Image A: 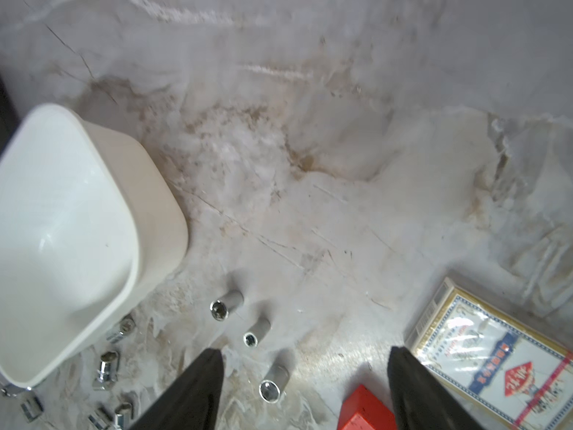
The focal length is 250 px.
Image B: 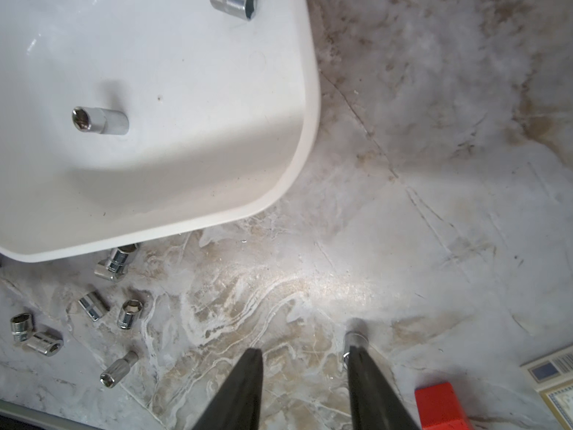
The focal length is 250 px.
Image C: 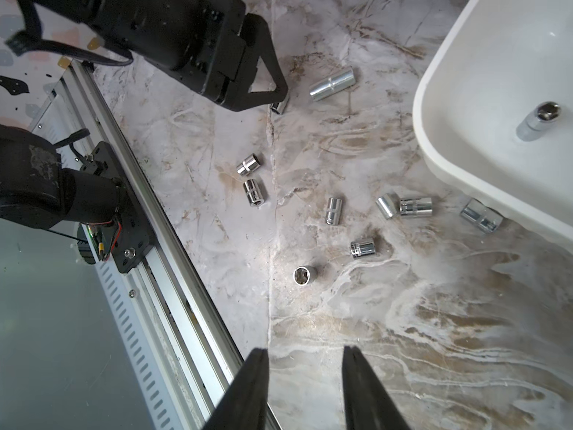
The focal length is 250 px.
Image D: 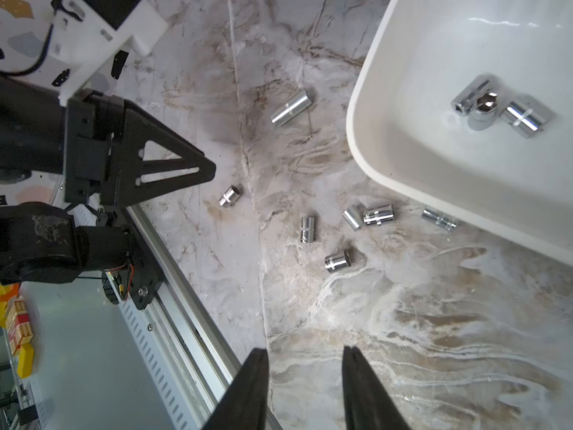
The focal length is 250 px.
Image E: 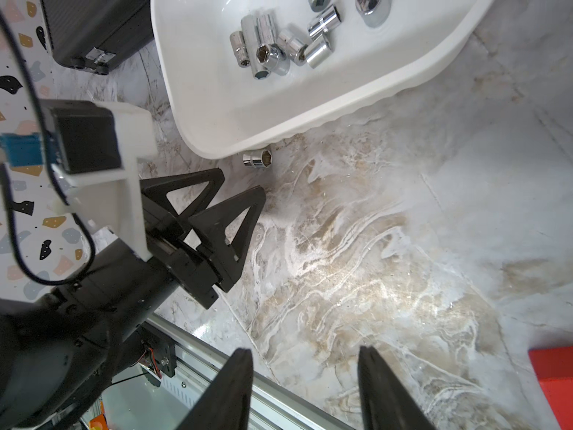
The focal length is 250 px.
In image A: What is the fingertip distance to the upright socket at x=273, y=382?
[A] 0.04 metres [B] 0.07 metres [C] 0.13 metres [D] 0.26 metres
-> C
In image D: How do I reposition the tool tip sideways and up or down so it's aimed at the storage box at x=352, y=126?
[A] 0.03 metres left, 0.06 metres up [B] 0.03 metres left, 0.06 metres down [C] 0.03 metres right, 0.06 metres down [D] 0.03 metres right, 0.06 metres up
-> D
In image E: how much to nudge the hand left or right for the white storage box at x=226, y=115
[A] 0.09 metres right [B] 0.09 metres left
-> B
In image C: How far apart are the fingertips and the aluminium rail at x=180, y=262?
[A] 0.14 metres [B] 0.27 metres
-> B
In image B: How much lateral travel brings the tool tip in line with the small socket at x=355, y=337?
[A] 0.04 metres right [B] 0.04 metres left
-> A
